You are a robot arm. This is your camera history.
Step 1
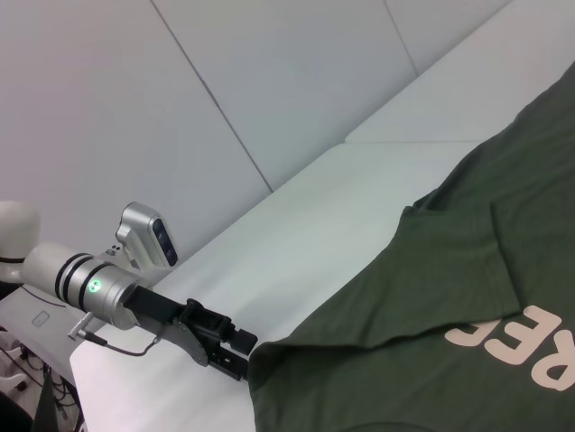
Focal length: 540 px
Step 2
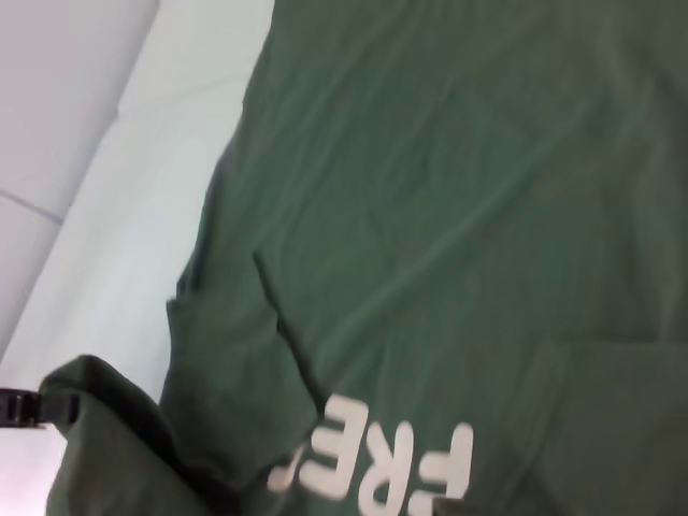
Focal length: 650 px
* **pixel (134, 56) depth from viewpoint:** 97.4 centimetres
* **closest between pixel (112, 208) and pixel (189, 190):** pixel (189, 190)
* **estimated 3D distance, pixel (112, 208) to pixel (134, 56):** 29.8 centimetres
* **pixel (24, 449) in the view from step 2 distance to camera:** 69.0 centimetres
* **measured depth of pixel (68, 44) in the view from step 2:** 90.8 centimetres
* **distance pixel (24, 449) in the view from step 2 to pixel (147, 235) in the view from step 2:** 25.8 centimetres
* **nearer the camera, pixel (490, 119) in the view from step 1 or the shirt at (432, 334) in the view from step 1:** the shirt at (432, 334) in the view from step 1
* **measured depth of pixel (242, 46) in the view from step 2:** 71.5 centimetres
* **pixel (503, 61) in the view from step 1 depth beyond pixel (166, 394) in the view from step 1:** 28.8 centimetres
